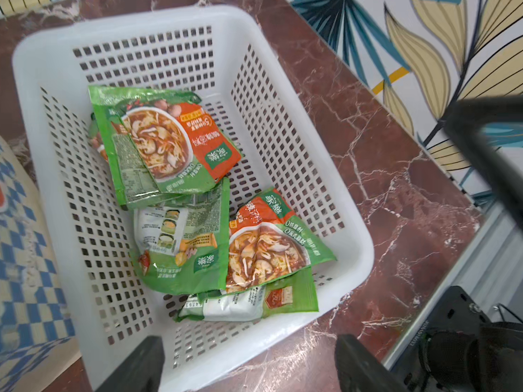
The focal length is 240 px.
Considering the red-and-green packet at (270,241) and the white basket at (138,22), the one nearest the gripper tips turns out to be the red-and-green packet.
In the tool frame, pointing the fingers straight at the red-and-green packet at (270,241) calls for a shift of 1.0 inches to the right and 2.6 inches down.
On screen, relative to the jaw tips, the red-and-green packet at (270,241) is higher.
